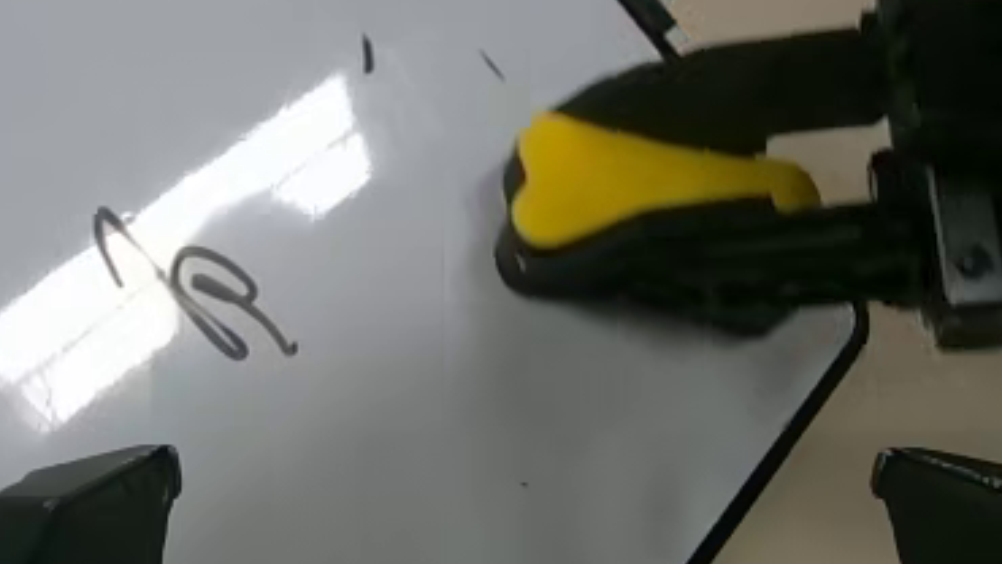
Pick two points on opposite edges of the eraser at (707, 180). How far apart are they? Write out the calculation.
Actual span ~ 5.9 cm
Edges: (521, 180), (811, 180)
Span in pixels = 811 - 521 = 290 px
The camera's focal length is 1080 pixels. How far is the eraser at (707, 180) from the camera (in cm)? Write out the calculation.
Depth = focal length * actual span / span in pixels = 1080 * 5.9 / 290 = 22.0 cm
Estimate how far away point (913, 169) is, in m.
0.187
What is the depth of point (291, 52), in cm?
21.1
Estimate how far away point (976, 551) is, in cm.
8.8
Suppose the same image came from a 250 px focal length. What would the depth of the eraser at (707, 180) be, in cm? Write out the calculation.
Depth = focal length * actual span / span in pixels = 250 * 5.9 / 290 = 5.1 cm
